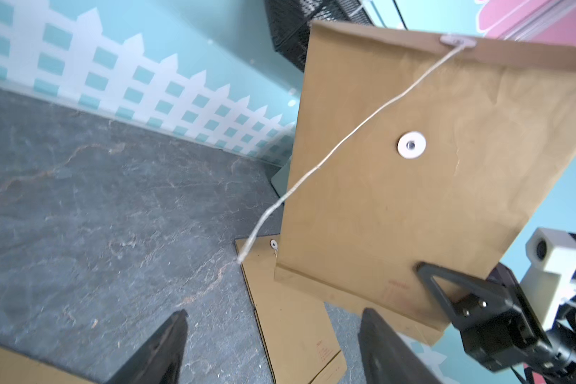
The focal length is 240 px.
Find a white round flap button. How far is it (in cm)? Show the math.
Pixel: (413, 142)
Edge pixels: (402, 136), (421, 154)
Apparent span = √((421 - 402)² + (154 - 136)²) = 26 px
Real span ≈ 2.5 cm
Depth = focal length × real span / apparent span = 240 × 2.5 / 26 = 23.1 cm
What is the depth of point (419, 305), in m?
0.318
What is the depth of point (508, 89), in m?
0.186
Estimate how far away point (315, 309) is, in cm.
61.1
